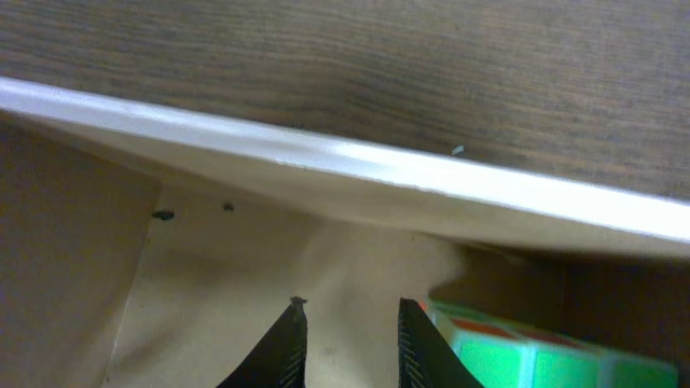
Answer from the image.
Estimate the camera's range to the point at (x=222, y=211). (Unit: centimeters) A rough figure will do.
16 cm
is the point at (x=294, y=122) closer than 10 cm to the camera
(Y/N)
N
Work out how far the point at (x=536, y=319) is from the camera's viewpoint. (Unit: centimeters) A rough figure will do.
14 cm
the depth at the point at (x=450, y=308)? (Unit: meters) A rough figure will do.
0.13 m
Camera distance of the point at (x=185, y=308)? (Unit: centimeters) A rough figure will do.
15 cm
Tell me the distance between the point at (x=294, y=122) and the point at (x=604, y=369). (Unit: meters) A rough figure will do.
0.14 m
